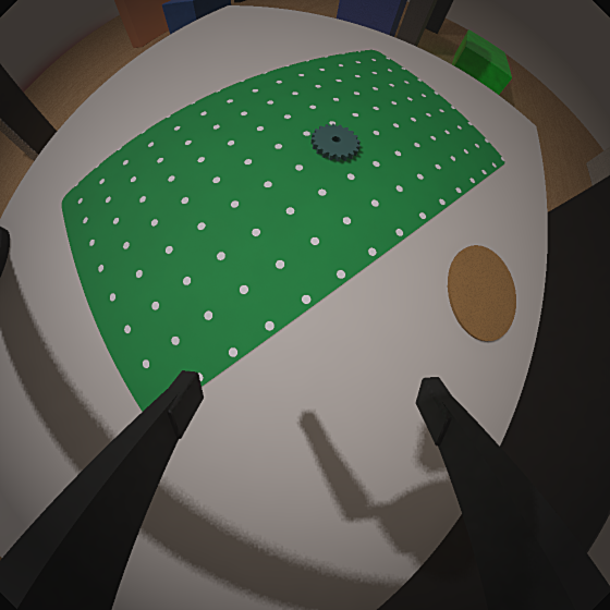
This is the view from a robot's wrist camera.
Q: Report the depth value at the spot at column 310, row 221.
1) 37.8 centimeters
2) 20.9 centimeters
3) 6.4 centimeters
4) 11.6 centimeters
A: 2) 20.9 centimeters
Q: Depth reading at the coaster at column 482, row 293?
1) 11.5 centimeters
2) 20.8 centimeters
A: 2) 20.8 centimeters
Q: Estimate the distance that separates the spot at column 397, row 131 and the spot at column 131, row 155.
1) 15.6 centimeters
2) 8.1 centimeters
3) 29.9 centimeters
A: 3) 29.9 centimeters
